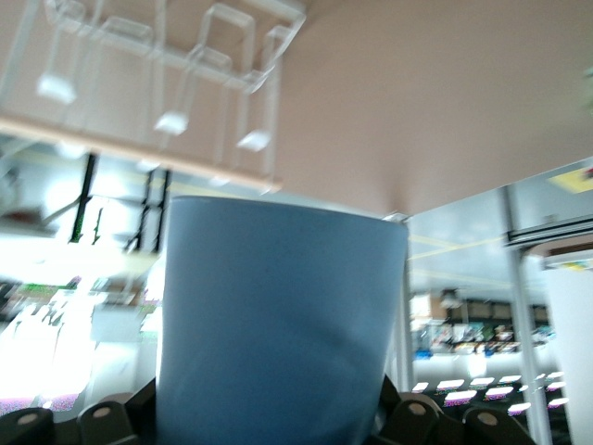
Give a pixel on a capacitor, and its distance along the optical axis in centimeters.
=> not visible
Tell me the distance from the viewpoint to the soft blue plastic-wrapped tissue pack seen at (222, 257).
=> not visible
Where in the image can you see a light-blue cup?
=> (278, 315)
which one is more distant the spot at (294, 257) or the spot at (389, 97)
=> the spot at (389, 97)
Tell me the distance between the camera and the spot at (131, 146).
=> about 31.1 cm
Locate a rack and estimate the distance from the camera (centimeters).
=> (184, 64), 43.6 cm
